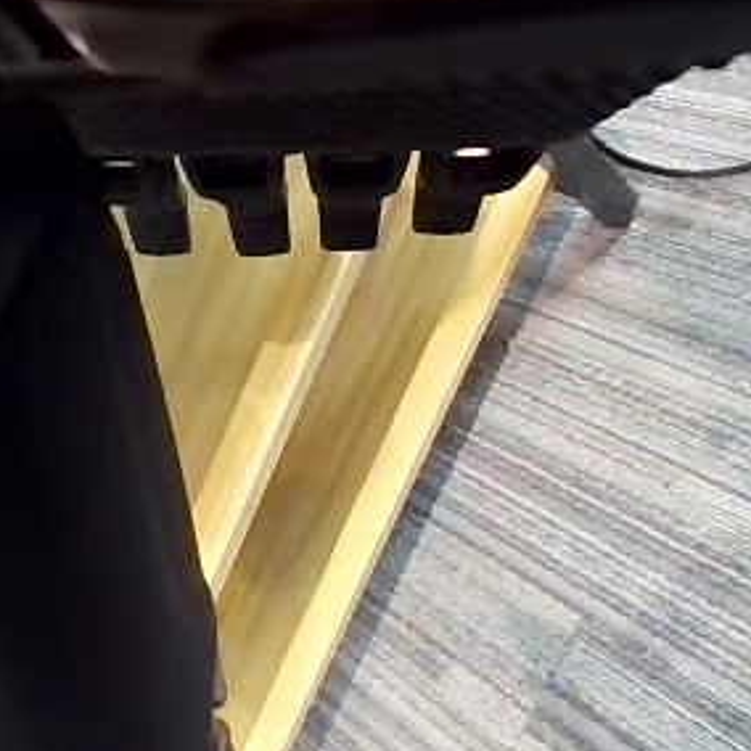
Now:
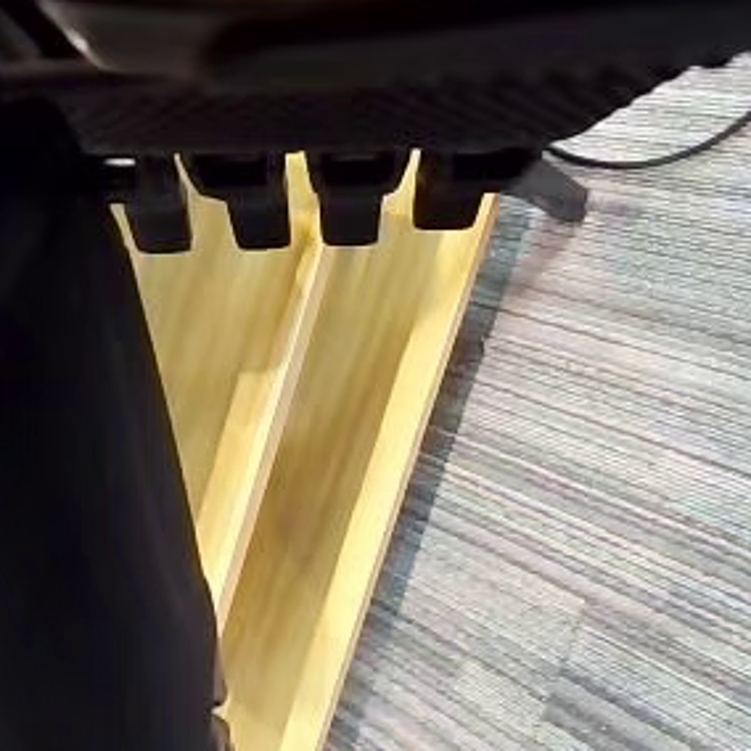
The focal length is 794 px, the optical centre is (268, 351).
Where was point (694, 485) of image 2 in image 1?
[710, 511]
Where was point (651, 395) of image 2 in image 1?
[678, 414]
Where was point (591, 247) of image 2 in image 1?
[633, 255]
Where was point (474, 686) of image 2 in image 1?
[457, 689]
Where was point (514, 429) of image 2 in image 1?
[530, 434]
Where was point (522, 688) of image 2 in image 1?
[505, 697]
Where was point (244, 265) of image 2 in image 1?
hidden
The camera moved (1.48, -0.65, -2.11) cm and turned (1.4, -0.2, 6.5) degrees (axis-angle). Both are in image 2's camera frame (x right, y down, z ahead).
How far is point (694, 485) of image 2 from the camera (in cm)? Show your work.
Match in image 1: (710, 511)
Lens distortion: small
Without the rotation = (710, 511) rotated by (-1.4, 0.2, -6.5) degrees = (732, 480)
Shift in x = 732 - 694 = 38 px
Pixels from centre = 732 - 268 = 464 px
Depth = (focal length * move right - pixels from centre * move ahead) / shift = (794 * 1.48 - 464 * (-2.11)) / 38 = (1175.12 - (-979.04)) / 38 = 2154.16 / 38 = 56.7 cm
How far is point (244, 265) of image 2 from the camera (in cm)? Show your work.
Match in image 1: hidden, so can't triangulate
Estimated depth: about 43.7 cm
